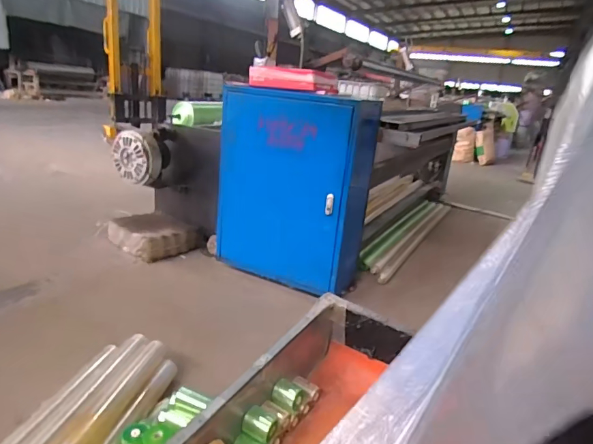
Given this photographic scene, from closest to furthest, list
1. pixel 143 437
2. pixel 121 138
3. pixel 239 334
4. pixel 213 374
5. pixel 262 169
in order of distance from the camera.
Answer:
1. pixel 143 437
2. pixel 213 374
3. pixel 239 334
4. pixel 262 169
5. pixel 121 138

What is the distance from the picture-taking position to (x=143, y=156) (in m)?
2.150

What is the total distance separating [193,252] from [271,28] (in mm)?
1253

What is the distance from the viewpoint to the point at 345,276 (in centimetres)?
194.0

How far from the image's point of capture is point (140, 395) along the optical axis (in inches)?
47.04

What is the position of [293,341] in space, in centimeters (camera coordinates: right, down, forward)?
(-0.8, 32.8, 115.7)

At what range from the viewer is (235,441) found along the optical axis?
1.024 m

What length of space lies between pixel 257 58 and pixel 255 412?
60.62 inches

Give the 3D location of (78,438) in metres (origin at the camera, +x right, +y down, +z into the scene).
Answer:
(-0.514, 0.509, 0.993)

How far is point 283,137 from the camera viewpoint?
1.803 meters

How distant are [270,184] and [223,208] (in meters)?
0.298

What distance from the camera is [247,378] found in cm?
101.8

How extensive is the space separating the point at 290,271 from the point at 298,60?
99.8cm

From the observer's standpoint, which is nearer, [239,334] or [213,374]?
[213,374]

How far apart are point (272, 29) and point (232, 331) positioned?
1366 millimetres

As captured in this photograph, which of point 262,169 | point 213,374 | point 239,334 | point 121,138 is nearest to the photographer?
point 213,374

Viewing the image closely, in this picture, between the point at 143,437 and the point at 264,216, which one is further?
the point at 264,216

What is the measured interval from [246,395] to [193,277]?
3.556 feet

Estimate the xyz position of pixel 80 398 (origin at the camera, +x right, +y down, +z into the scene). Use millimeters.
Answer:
(-572, 469, 1118)

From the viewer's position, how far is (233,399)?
3.295 feet

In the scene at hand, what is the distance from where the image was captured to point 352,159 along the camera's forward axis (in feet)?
5.550

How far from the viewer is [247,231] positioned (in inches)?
80.93

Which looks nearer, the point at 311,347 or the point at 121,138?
the point at 311,347
